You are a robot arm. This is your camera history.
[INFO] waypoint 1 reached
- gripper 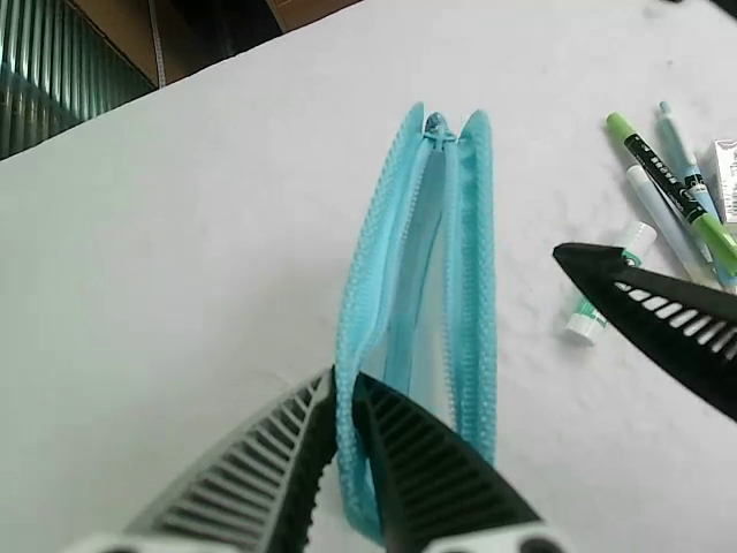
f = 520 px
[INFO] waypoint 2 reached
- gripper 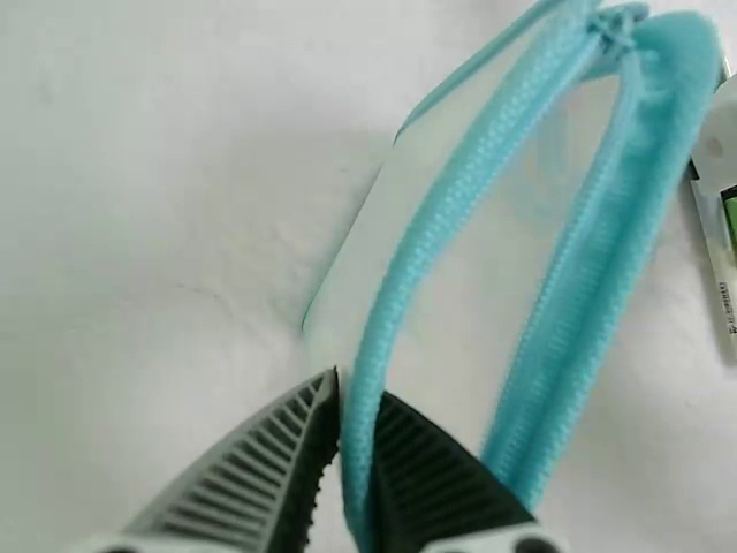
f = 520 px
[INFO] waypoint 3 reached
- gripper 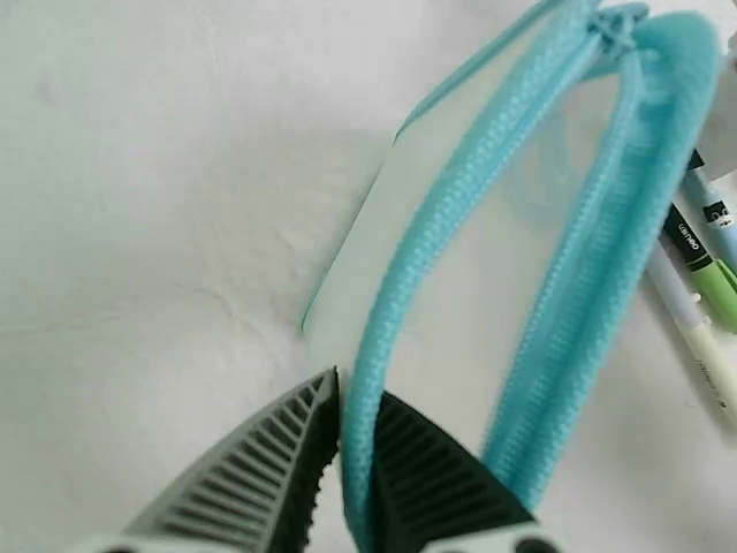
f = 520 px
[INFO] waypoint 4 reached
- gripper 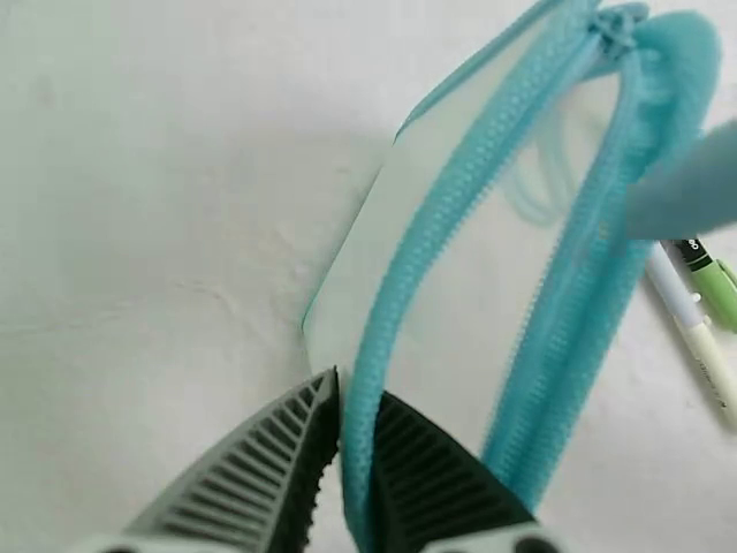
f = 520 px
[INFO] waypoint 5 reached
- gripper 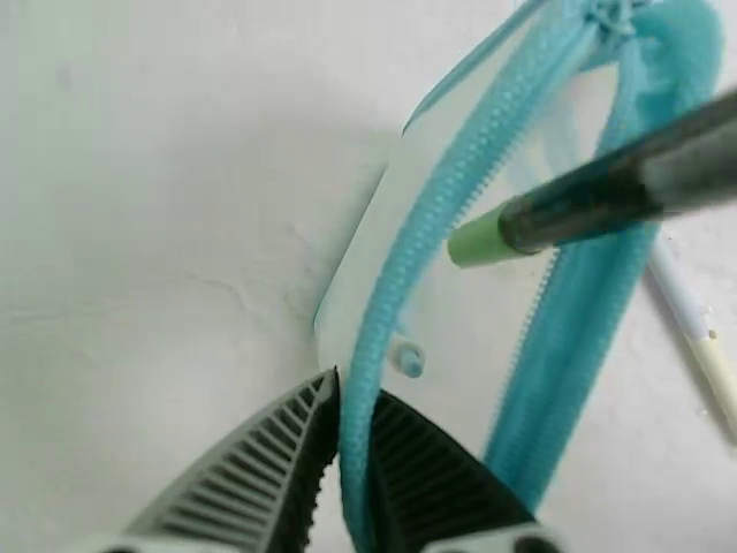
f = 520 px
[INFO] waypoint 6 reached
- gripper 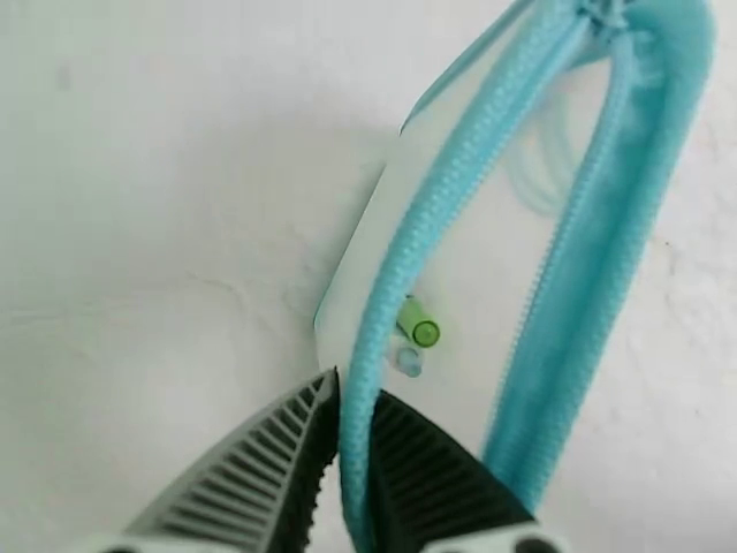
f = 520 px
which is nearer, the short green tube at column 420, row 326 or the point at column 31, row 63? the short green tube at column 420, row 326
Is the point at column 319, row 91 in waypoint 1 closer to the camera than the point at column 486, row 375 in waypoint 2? no
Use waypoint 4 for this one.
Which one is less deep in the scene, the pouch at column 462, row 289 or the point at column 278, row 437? the point at column 278, row 437
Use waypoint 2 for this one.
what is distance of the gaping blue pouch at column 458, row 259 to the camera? 300 mm
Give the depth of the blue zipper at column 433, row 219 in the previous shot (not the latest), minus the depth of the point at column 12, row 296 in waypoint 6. -214 mm
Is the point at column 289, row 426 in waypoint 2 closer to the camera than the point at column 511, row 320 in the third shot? yes
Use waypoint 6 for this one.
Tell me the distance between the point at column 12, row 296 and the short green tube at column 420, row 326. 248 mm
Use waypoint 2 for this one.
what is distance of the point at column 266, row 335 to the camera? 301 mm
